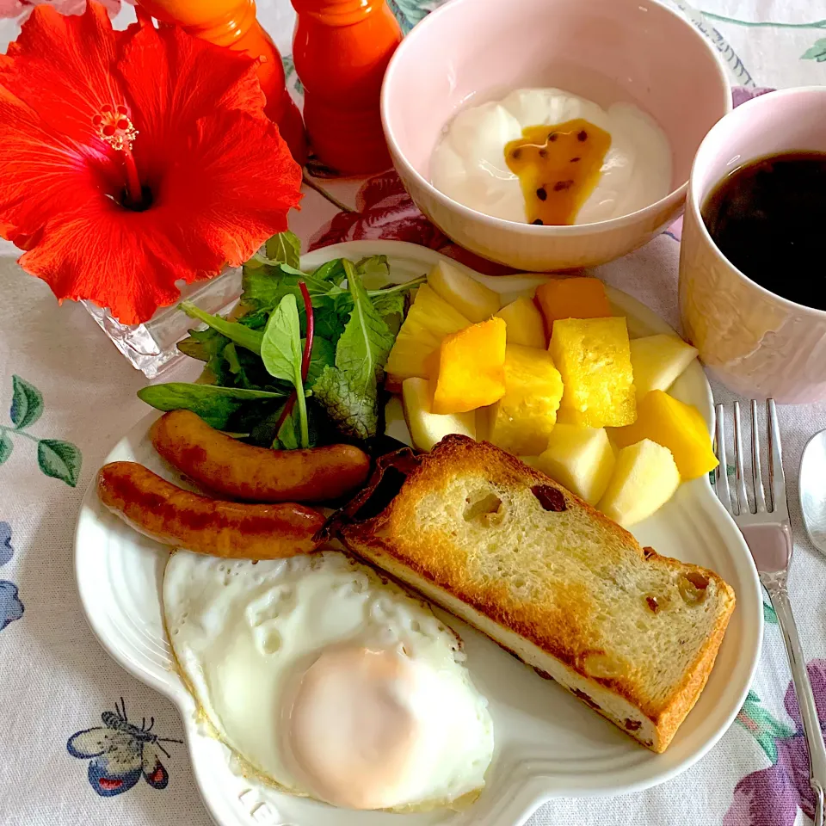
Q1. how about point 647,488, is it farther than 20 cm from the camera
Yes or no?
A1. Yes.

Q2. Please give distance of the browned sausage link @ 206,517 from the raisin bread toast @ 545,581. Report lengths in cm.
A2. 10.4

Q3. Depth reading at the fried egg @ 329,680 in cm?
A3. 33.3

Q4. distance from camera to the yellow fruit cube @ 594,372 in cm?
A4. 36.1

